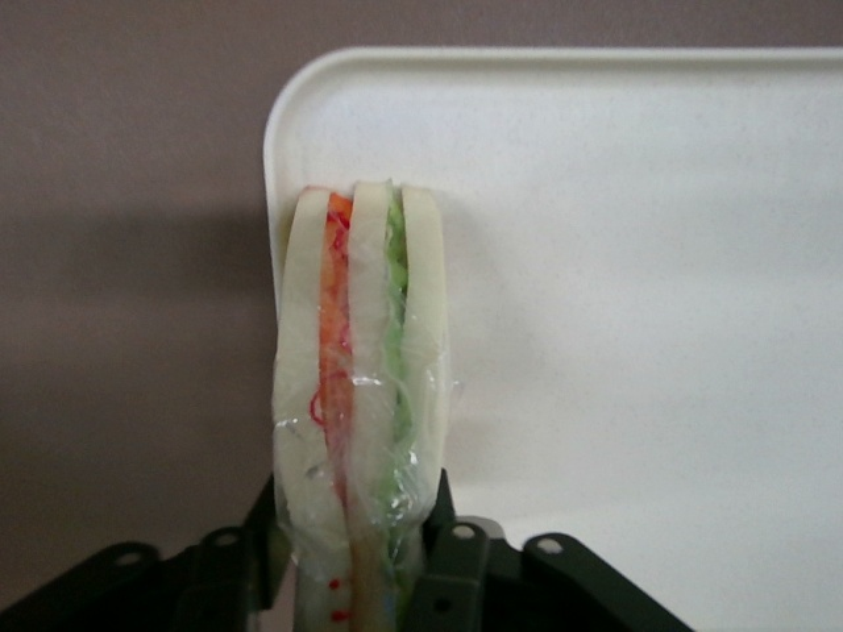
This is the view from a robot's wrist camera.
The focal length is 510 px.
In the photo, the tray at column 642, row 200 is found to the right of the gripper.
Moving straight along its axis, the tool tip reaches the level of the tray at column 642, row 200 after 4 centimeters.
